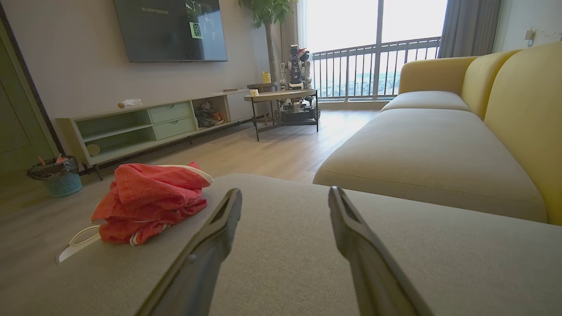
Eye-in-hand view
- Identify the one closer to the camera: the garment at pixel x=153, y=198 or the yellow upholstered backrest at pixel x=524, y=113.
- The garment
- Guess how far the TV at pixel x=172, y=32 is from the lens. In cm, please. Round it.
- Around 222 centimeters
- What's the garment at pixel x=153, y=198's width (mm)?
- Around 126 millimeters
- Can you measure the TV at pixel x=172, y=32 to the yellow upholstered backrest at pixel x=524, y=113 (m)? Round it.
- Around 2.80 meters
